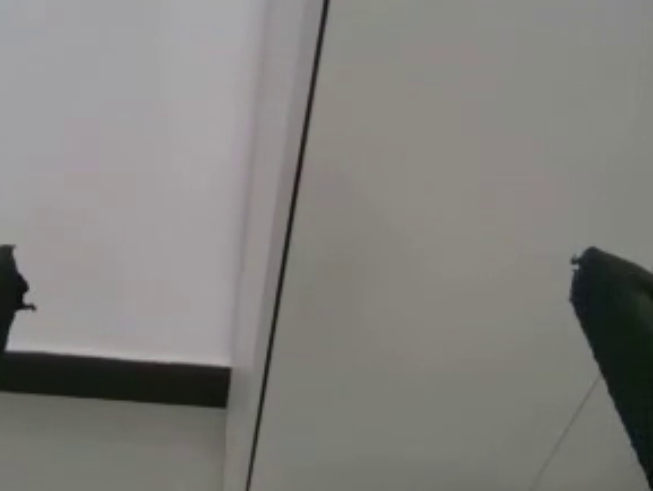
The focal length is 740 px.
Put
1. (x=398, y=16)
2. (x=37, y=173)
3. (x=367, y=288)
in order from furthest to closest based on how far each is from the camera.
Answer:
(x=37, y=173) → (x=367, y=288) → (x=398, y=16)

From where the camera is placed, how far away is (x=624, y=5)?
0.917 feet

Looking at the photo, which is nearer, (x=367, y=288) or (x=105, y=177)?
(x=367, y=288)

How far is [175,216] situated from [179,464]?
21.3 centimetres

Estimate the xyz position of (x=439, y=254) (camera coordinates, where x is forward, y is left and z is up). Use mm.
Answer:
(335, -49, -4)

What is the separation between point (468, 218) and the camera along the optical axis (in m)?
0.325

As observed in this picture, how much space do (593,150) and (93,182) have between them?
338mm

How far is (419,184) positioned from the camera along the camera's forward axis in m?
0.312

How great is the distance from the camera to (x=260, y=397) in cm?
38.3

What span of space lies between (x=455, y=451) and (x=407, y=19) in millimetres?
256

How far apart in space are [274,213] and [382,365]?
0.110m

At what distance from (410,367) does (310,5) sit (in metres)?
0.193

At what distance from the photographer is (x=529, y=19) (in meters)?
0.277

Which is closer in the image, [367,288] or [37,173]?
[367,288]

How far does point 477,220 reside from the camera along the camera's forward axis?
1.072 ft

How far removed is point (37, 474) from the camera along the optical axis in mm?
563

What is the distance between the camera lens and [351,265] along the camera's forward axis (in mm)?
334

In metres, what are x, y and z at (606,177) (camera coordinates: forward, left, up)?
(0.322, -0.114, 0.027)

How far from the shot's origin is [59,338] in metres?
0.589

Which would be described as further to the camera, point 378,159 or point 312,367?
point 312,367

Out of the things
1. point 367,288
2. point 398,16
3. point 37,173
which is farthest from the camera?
point 37,173

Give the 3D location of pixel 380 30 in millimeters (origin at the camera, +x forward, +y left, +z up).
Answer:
(271, -18, 76)

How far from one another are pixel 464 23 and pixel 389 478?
0.270m
